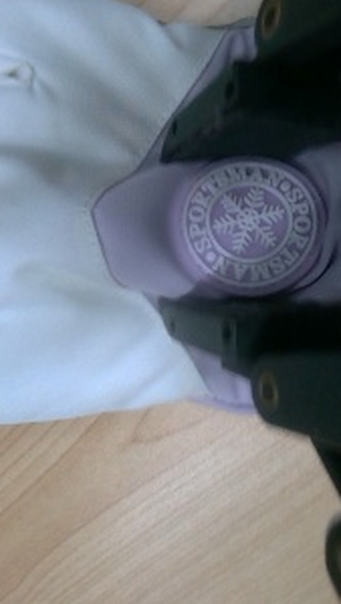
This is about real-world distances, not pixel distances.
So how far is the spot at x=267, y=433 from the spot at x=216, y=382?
About 1.1 inches.
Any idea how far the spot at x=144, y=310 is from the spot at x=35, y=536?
About 3.7 inches.
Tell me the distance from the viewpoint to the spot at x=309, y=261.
About 3.4 inches.
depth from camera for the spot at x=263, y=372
About 2.8 inches.
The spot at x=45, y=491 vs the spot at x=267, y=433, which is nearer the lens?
The spot at x=267, y=433.
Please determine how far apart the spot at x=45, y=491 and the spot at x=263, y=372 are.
About 4.1 inches.
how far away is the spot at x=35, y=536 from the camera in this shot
About 5.8 inches.
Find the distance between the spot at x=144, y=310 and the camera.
About 4.2 inches.
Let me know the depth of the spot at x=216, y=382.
About 4.3 inches.
